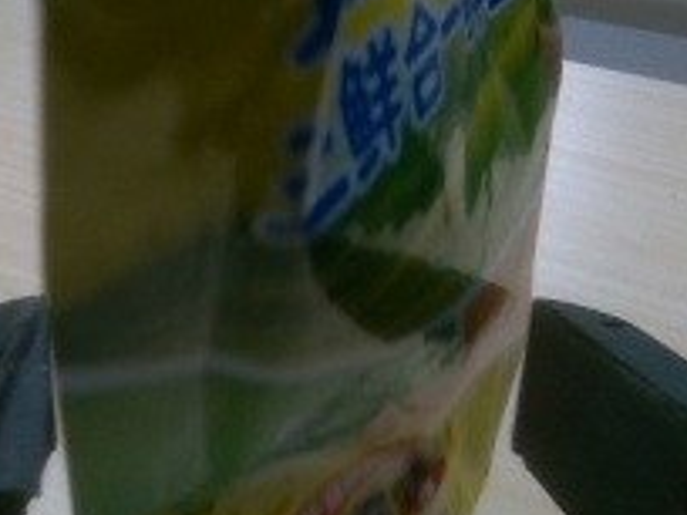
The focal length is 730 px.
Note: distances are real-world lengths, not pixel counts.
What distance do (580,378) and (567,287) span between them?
8.22 inches

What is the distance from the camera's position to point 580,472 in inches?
3.58

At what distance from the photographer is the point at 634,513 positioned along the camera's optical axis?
82 mm

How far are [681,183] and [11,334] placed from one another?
1.136ft

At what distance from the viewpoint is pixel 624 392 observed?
0.084 meters

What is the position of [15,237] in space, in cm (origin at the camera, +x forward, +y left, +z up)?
(27.7, 13.1, 0.9)

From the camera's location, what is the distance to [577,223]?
32.9 centimetres

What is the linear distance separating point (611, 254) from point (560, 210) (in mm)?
33

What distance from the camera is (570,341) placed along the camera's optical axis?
93mm

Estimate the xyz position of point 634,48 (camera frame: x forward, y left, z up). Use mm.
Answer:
(1025, -364, 266)

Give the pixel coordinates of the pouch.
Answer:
(298,274)

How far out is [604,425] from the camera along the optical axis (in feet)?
0.286

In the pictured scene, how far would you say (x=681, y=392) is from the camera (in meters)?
0.080

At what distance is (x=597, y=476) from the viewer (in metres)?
0.088
